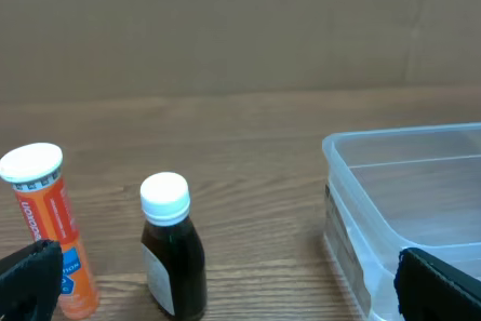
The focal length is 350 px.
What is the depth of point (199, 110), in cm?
56.1
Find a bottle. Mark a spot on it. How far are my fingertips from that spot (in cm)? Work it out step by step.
Where the fingertips would meet: at (224, 261), depth ≈ 9.5 cm
Bottle: at (170, 240), depth ≈ 21.8 cm
Forward = object depth - fingertip depth = 21.8 - 9.5 = 12.3 cm
Right of the fingertips ≈ -3.5 cm
Down from the fingertips ≈ 3.0 cm
Total distance = √(forward² + right² + down²) = √(12.3² + (-3.5)² + 3.0²) = 13.1 cm
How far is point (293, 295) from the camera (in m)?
0.275
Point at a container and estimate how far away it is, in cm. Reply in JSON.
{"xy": [425, 181], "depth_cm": 32.5}
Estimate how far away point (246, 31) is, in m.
0.573
